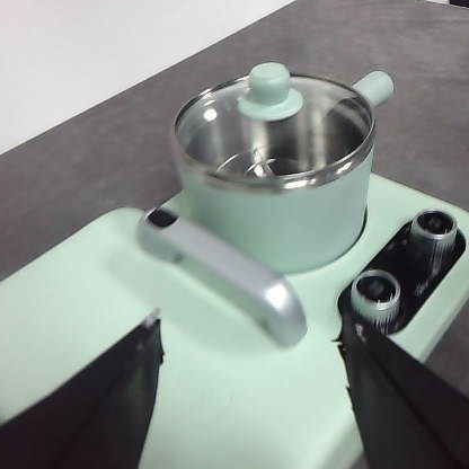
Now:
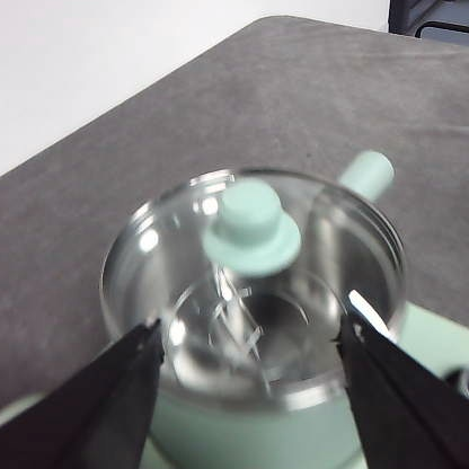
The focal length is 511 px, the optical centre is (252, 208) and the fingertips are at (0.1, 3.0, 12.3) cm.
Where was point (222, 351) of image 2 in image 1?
[250, 179]
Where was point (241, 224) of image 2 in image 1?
[262, 86]
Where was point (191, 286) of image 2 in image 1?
[236, 154]
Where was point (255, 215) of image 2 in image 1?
[272, 80]
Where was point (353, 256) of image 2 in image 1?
[346, 131]
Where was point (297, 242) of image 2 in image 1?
[299, 105]
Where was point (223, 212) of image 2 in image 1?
[252, 79]
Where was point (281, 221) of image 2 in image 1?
[290, 90]
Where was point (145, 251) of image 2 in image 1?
[206, 122]
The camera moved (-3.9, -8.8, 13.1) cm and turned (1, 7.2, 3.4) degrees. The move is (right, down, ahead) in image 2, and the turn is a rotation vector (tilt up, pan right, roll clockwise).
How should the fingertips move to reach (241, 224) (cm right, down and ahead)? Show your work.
In image 1: (262, 86)
Lens distortion: small
Without the rotation = (262, 86) rotated by (-1, -7.2, -3.4) degrees = (191, 96)
Disparity in y = 96 − 224 = -128 px
Pixels from centre = 96 − 208 = -112 px
Depth = (focal length × move down − pixels from centre × move ahead) ÷ disparity = (511 × (-8.8) − (-112) × 13.1) ÷ (-128) = (-4496.8 − (-1467.2)) ÷ (-128) = -3029.6 ÷ (-128) = 23.7 cm
Right of the camera = (x − centre x) × depth ÷ focal length = (241 − 252) × 23.7 ÷ 511 = -0.5 cm
Down from the camera = (y − centre y) × depth ÷ focal length = (224 − 208) × 23.7 ÷ 511 = 0.7 cm
From the fingertips = (right, down, depth) − fingertips = (-0.5, 0.7, 23.7) − (0.1, 3.0, 12.3) = (-0.6, -2.3, 11.4) cm
Between the fingers? no
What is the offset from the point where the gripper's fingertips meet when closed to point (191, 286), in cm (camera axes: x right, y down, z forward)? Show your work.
In image 1: (236, 154)
Lens distortion: small
Without the rotation = (236, 154) rotated by (-1, -7.2, -3.4) degrees = (168, 165)
Disparity in y = 165 − 286 = -121 px
Pixels from centre = 165 − 208 = -43 px
Depth = (focal length × move down − pixels from centre × move ahead) ÷ disparity = (511 × (-8.8) − (-43) × 13.1) ÷ (-121) = (-4496.8 − (-563.3)) ÷ (-121) = -3933.5 ÷ (-121) = 32.5 cm
Right of the camera = (x − centre x) × depth ÷ focal length = (191 − 252) × 32.5 ÷ 511 = -3.9 cm
Down from the camera = (y − centre y) × depth ÷ focal length = (286 − 208) × 32.5 ÷ 511 = 5.0 cm
From the fingertips = (right, down, depth) − fingertips = (-3.9, 5.0, 32.5) − (0.1, 3.0, 12.3) = (-4.0, 2.0, 20.2) cm
Between the fingers? no
